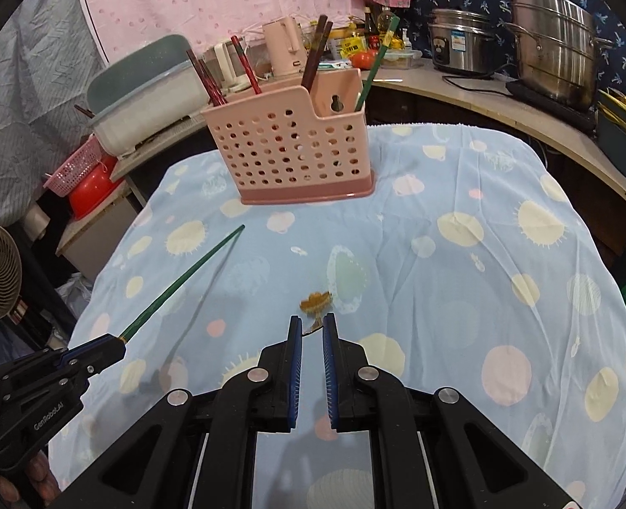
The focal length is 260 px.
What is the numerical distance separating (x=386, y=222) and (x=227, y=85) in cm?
86.4

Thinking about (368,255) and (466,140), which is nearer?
(368,255)

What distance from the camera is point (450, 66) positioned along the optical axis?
2.085 feet

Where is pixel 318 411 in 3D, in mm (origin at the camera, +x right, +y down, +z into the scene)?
(4, 113, 164)

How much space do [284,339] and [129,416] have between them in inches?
7.31

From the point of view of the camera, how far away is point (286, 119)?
0.248 meters

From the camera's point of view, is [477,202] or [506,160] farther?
[506,160]

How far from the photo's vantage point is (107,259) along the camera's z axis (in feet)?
2.229

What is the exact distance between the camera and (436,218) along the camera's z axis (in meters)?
0.256

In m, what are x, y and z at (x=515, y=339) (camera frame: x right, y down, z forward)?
(0.161, 0.067, 0.153)

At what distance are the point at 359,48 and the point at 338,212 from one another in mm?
963

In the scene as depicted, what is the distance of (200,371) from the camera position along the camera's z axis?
20.1 centimetres

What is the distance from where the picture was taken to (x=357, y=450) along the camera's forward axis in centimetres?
13.8

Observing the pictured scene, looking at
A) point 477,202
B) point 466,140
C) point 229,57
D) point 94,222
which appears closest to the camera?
point 477,202

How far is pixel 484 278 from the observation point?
197 mm

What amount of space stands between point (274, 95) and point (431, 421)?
0.912 feet

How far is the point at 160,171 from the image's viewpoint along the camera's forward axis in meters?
0.659

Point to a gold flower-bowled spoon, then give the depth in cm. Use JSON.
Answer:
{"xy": [316, 301], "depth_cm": 22.2}
